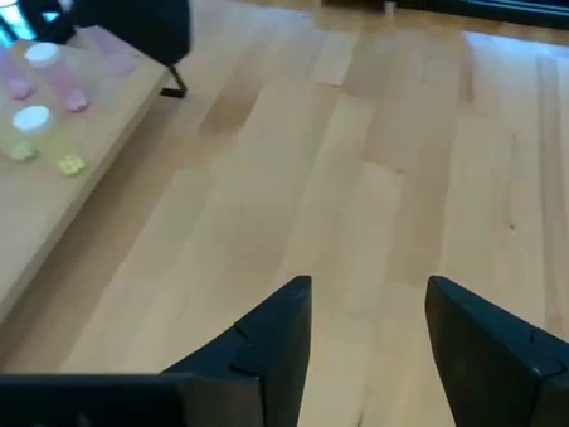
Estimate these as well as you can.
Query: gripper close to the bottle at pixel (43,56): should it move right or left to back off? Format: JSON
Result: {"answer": "right"}
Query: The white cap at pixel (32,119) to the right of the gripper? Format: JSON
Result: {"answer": false}
